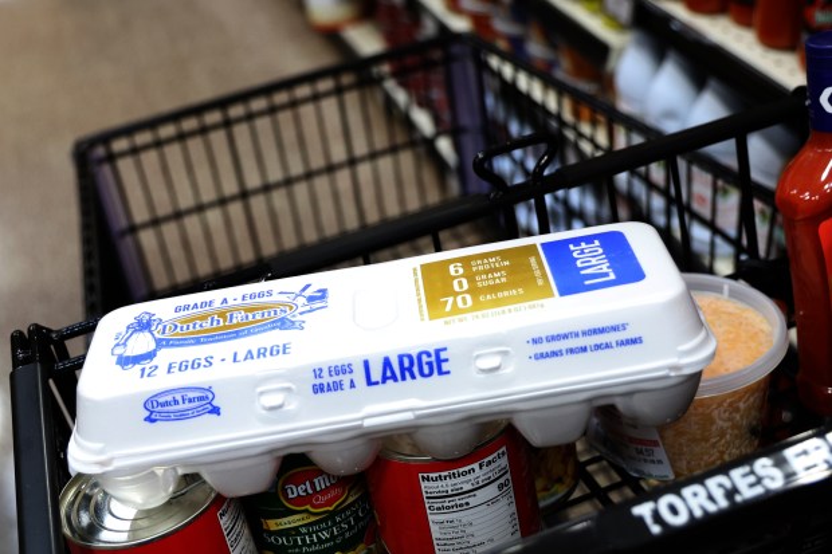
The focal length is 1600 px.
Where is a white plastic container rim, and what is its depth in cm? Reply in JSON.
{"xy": [764, 310], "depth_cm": 83.2}
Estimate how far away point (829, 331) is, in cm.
80.1
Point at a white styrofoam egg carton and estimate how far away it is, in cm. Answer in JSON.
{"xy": [385, 362], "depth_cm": 70.3}
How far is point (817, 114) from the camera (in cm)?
77.0
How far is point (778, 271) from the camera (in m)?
0.896
